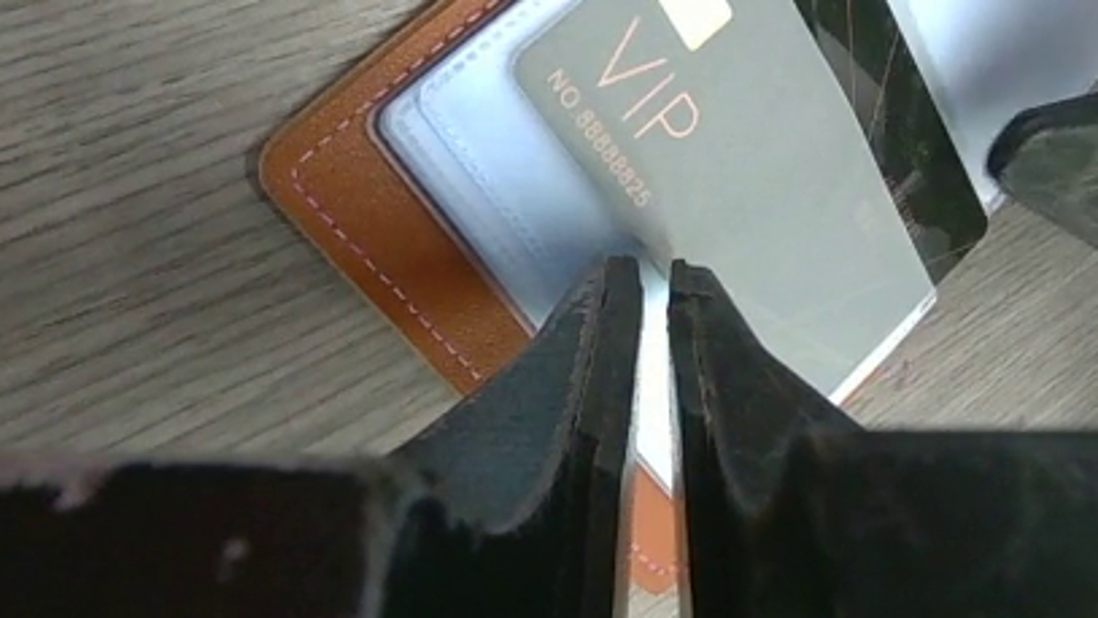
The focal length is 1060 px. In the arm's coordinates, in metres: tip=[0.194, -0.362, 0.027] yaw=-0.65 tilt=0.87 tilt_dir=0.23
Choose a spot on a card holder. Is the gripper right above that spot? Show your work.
Card holder: pixel (335, 179)
Going straight down, the gripper lands at: (594, 260)
Offset right in the picture ≈ -0.039 m
Offset up in the picture ≈ 0.020 m
Picture right, in the arm's axes = (cos(yaw), sin(yaw)) = (cos(-0.65), sin(-0.65)) = (0.796, -0.605)
Picture up, in the arm's axes = (-sin(yaw), cos(yaw)) = (0.605, 0.796)
Move = offset right × picture right + offset up × picture up = -0.039 × (0.796, -0.605) + 0.020 × (0.605, 0.796) = (-0.019, 0.040) m
New position = tip + move = (0.194, -0.362) + (-0.019, 0.040) = (0.175, -0.322) m
Distance to move = √((-0.019)² + 0.040²) = 0.044 m
Lined up (within 0.02 m)? 0.044 ≥ 0.02, so no
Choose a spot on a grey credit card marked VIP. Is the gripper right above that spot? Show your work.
Grey credit card marked VIP: pixel (683, 82)
Going straight down, the gripper lands at: (594, 260)
Offset right in the picture ≈ 0.008 m
Offset up in the picture ≈ 0.027 m
Picture right, in the arm's axes = (cos(yaw), sin(yaw)) = (cos(-0.65), sin(-0.65)) = (0.796, -0.605)
Picture up, in the arm's axes = (-sin(yaw), cos(yaw)) = (0.605, 0.796)
Move = offset right × picture right + offset up × picture up = 0.008 × (0.796, -0.605) + 0.027 × (0.605, 0.796) = (0.023, 0.017) m
New position = tip + move = (0.194, -0.362) + (0.023, 0.017) = (0.217, -0.345) m
Distance to move = √(0.023² + 0.017²) = 0.029 m
Lined up (within 0.02 m)? 0.029 ≥ 0.02, so no
